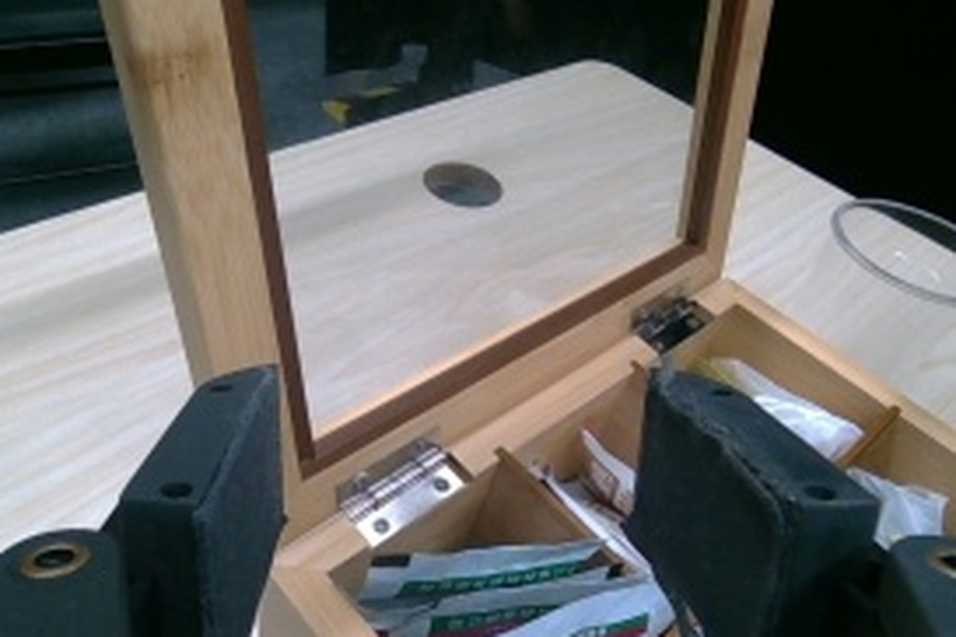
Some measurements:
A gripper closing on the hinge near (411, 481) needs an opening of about 2 centimetres.
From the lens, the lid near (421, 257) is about 21 centimetres away.
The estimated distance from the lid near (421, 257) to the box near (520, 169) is 4 centimetres.
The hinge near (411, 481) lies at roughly 22 centimetres from the camera.
